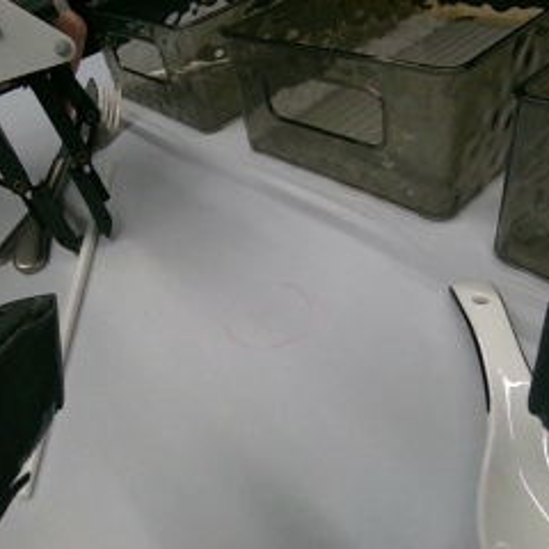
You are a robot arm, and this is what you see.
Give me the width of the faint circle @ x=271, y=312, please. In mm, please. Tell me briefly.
Approximately 39 mm.
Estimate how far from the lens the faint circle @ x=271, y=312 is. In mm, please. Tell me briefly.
Depth: 226 mm.
